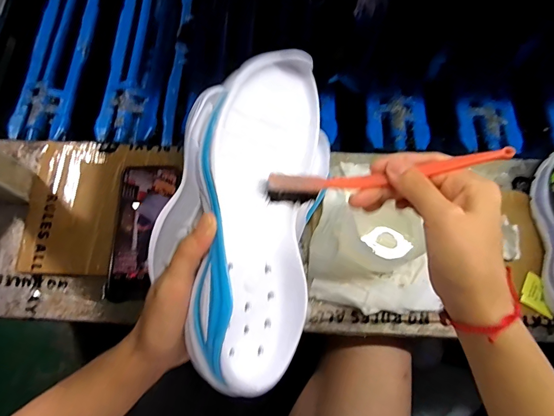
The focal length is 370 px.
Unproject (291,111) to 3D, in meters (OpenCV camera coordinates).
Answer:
(0.011, -0.075, 0.290)

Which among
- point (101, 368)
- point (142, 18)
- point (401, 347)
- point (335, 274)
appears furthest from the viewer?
point (142, 18)

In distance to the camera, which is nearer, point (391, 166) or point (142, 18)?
point (391, 166)

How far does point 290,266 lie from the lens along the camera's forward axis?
0.892ft

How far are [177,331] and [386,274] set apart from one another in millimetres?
281

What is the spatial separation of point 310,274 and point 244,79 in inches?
10.24

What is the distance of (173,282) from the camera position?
0.24m

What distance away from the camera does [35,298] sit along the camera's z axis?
0.45 metres

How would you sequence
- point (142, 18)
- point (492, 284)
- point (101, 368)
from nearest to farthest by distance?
point (492, 284) < point (101, 368) < point (142, 18)

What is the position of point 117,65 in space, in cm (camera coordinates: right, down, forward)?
(-26.7, -23.8, 61.9)

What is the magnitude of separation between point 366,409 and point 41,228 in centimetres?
46.3

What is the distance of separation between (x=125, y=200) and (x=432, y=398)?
79.4 cm

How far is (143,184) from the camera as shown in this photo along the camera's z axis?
48.0 cm

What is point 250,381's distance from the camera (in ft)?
0.77

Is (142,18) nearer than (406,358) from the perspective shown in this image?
No

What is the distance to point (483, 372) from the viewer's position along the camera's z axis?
0.26m

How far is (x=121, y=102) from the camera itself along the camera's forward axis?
0.58m

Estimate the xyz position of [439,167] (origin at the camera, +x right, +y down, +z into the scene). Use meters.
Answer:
(0.116, -0.029, 0.265)

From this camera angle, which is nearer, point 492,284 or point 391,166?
point 492,284

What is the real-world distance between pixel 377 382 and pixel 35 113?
636mm

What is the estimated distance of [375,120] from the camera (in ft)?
1.89

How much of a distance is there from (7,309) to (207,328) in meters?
0.36

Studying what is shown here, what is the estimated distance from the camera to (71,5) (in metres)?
0.66
